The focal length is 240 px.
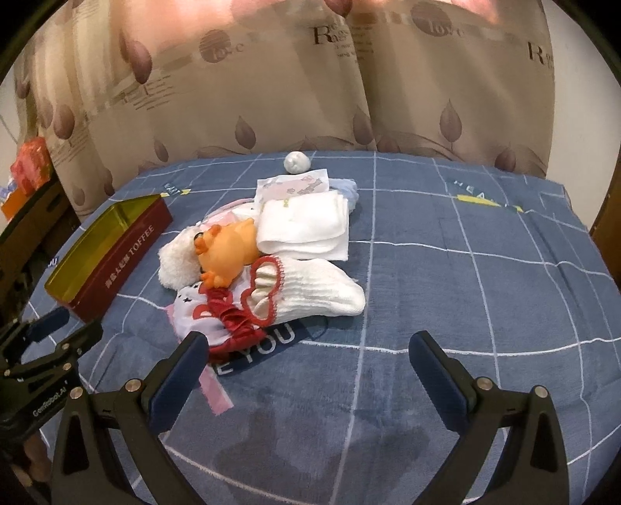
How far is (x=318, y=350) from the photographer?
179mm

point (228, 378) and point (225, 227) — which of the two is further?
point (225, 227)

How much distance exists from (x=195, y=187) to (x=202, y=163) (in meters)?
0.133

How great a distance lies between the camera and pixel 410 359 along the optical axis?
0.096 metres

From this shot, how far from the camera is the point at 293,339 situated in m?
0.189

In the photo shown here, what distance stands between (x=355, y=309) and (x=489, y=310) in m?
0.140

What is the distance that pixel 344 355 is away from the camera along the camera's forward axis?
173 millimetres

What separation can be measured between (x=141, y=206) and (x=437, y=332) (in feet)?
1.599

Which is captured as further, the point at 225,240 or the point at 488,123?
the point at 488,123

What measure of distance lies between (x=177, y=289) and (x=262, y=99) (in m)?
0.413

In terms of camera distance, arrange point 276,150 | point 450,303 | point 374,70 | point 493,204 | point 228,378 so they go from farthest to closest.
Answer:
point 276,150, point 374,70, point 493,204, point 450,303, point 228,378

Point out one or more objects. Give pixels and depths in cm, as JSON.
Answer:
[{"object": "red-trimmed cloth", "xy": [221, 323], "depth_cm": 17.3}, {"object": "curtain", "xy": [310, 78], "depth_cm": 36.0}]

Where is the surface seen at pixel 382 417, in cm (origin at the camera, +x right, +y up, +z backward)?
(5.0, -10.5, -13.3)

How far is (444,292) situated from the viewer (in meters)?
0.202

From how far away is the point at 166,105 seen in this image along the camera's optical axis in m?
0.417

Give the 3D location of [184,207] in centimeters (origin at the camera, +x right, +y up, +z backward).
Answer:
(-22.5, 10.0, -38.1)

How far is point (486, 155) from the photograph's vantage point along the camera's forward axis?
0.377 m

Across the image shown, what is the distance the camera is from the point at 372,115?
0.393m
